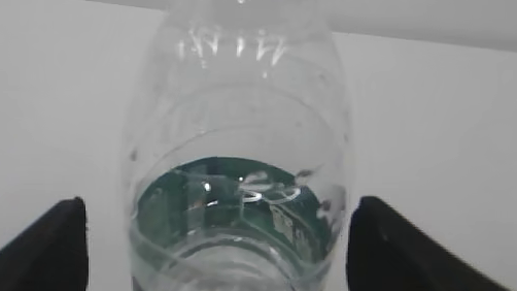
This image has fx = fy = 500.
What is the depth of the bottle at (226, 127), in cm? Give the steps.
Actual size ≈ 13.5 cm
Edge pixels: (126, 127), (349, 127)
Apparent size = 349 − 126 = 223 px
Distance from the camera = focal length × actual size ÷ apparent size = 500 × 13.5 ÷ 223 = 30.3 cm
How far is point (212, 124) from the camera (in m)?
0.305
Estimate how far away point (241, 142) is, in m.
0.292
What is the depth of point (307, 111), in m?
0.320
